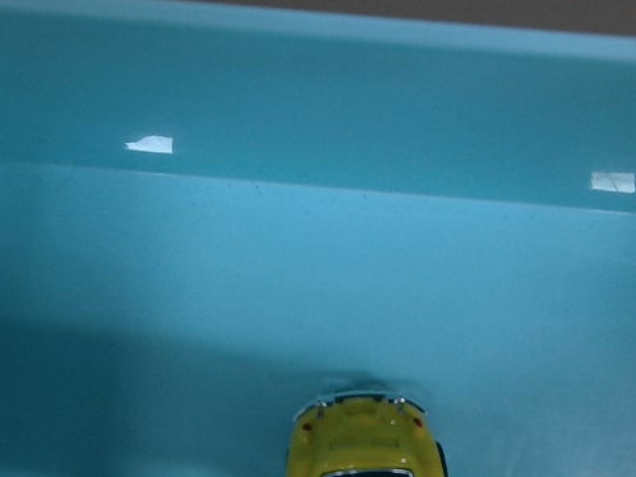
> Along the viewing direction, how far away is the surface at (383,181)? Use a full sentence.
Seen from the camera, the surface at (383,181) lies at a depth of 19.4 centimetres.
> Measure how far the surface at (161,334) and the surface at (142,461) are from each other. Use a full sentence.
The actual distance between the surface at (161,334) and the surface at (142,461) is close to 4.1 centimetres.
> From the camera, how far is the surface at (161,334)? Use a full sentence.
From the lens, the surface at (161,334) is about 20.1 centimetres away.
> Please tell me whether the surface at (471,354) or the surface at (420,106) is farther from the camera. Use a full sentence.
Of the surface at (471,354) and the surface at (420,106), the one with the larger depth is the surface at (471,354).
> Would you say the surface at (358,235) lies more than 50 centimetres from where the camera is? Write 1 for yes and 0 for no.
0
